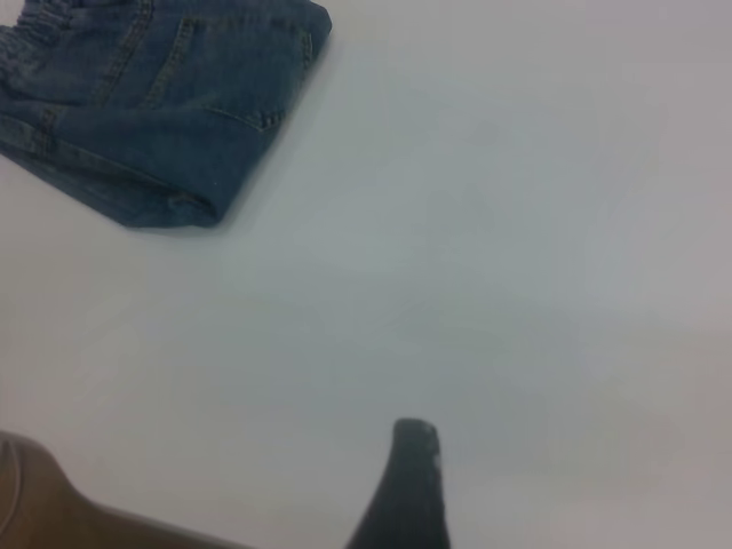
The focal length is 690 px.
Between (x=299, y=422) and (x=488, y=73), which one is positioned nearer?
(x=299, y=422)

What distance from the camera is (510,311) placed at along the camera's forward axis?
452 millimetres

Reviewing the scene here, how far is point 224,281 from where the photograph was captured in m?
0.472

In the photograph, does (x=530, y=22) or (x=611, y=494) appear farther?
(x=530, y=22)

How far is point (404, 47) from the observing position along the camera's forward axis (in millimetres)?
594

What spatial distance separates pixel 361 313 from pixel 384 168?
127mm

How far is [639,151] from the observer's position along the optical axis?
1.714 feet

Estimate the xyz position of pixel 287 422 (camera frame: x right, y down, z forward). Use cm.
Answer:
(-4.3, 8.5, 41.7)

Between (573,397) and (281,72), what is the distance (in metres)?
0.335

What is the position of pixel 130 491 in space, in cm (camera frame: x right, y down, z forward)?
(-13.0, 12.0, 39.9)

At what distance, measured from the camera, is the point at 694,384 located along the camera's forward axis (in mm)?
422

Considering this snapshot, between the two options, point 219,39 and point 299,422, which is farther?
point 219,39

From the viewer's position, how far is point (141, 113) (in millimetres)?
530

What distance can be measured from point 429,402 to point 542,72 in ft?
1.003

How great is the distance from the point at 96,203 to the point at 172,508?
23.5 centimetres

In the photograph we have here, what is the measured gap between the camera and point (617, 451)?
1.319 ft

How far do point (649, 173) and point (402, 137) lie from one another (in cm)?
18.3

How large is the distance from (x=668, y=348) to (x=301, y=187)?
10.71 inches

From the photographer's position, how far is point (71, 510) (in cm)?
39.4

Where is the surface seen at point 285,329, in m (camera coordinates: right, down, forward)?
(-0.048, 0.032, 0.450)

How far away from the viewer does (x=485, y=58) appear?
0.583 m
